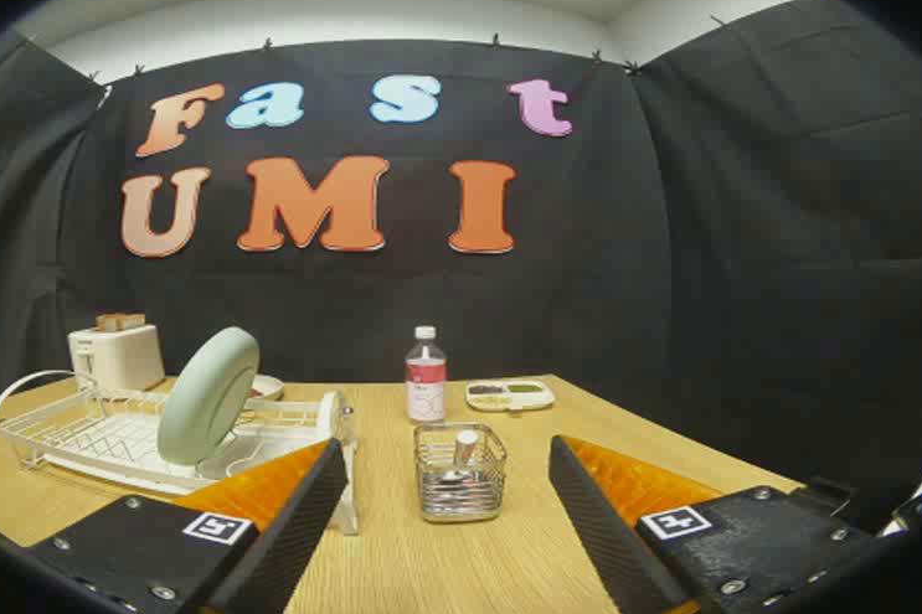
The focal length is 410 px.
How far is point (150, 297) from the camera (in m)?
0.871
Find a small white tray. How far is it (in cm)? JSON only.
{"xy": [510, 396], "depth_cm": 71.2}
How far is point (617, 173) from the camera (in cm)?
95.6
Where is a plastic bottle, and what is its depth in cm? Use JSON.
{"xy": [425, 376], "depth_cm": 58.9}
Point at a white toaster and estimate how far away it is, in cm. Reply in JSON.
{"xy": [117, 354], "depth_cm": 57.4}
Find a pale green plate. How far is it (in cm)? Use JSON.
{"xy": [209, 395], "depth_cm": 29.0}
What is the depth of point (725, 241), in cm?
79.4
